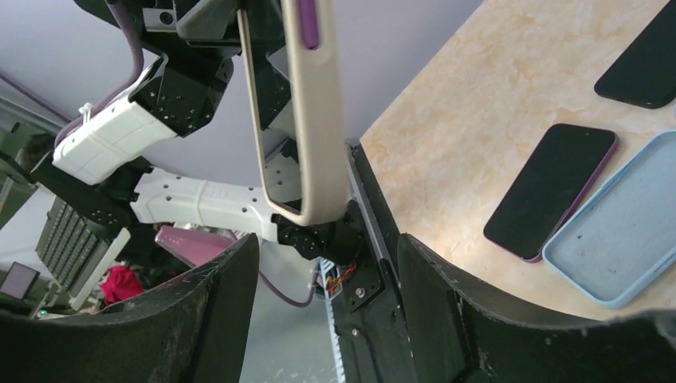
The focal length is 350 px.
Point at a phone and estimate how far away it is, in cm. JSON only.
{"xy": [573, 151], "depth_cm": 34.2}
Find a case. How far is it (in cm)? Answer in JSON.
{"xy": [611, 249], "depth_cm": 28.5}
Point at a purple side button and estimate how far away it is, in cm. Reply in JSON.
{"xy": [313, 47], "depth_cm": 7.9}
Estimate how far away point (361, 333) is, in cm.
45.4
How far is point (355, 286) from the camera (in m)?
0.504
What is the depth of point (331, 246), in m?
0.501
